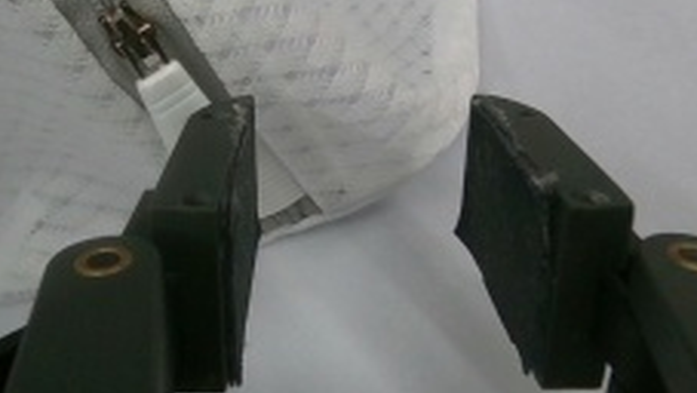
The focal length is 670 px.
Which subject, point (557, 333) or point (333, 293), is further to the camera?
point (333, 293)

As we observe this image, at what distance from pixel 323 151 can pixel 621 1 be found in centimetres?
8.2

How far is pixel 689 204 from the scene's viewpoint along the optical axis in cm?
13.6

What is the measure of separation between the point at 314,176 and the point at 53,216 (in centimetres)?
5.6

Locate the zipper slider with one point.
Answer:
[133, 41]

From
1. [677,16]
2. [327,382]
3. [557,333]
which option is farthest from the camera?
[677,16]

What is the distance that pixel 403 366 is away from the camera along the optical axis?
130mm

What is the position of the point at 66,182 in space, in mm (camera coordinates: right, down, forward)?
(-58, -3, 135)

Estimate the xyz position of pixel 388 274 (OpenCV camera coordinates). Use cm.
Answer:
(0.8, 1.6, 13.8)

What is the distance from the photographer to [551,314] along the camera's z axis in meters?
0.079

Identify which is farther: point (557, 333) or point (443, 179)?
point (443, 179)

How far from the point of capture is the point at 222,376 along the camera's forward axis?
0.076 metres

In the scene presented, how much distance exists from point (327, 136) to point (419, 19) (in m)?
0.044

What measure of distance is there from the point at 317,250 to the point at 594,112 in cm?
6.7

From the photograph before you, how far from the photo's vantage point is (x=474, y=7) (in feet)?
0.528

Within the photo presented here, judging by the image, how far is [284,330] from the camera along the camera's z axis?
136mm

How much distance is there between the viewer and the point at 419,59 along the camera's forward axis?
156 millimetres

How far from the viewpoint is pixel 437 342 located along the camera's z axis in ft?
0.430
